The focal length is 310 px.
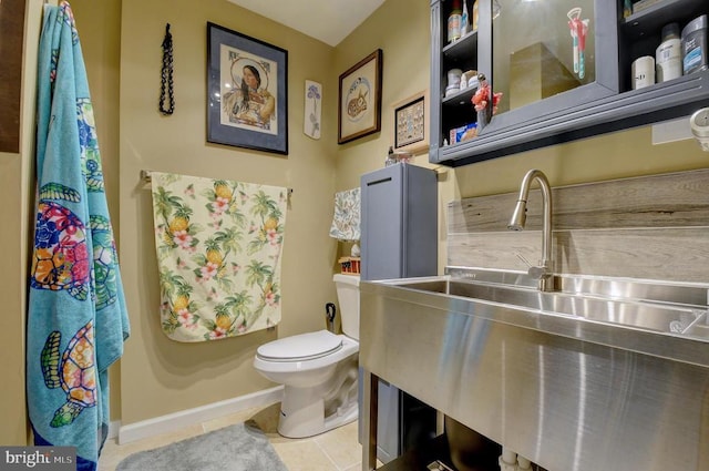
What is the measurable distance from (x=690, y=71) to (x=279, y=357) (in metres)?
1.74

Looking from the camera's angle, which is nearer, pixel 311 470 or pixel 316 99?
pixel 311 470

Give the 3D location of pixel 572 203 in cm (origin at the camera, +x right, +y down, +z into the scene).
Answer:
(75, -11, 106)

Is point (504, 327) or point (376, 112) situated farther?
point (376, 112)

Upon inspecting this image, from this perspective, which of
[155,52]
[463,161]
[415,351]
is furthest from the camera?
[155,52]

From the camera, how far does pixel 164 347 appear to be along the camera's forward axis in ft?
5.58

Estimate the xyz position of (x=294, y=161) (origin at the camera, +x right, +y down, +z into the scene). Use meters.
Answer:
(-0.42, -0.52, 2.15)

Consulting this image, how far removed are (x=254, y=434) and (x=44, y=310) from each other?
49.9 inches

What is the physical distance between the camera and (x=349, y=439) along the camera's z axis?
1610 millimetres

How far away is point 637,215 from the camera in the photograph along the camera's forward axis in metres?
0.92

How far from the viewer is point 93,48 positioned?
5.16 feet

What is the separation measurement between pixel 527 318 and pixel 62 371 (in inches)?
43.4

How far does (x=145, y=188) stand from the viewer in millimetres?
1665

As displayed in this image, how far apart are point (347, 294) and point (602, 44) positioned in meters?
1.55

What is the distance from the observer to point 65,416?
756 mm

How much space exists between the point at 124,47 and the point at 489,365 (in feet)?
7.15

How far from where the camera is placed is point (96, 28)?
1587 mm

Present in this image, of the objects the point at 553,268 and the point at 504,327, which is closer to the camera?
the point at 504,327

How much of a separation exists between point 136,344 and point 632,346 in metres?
2.01

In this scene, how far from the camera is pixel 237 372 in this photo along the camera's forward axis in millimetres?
1904

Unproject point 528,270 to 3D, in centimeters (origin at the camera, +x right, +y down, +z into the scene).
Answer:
(59, 12, 104)

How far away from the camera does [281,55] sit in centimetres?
207

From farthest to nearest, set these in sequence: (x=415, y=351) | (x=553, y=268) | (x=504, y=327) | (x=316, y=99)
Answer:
(x=316, y=99)
(x=553, y=268)
(x=415, y=351)
(x=504, y=327)
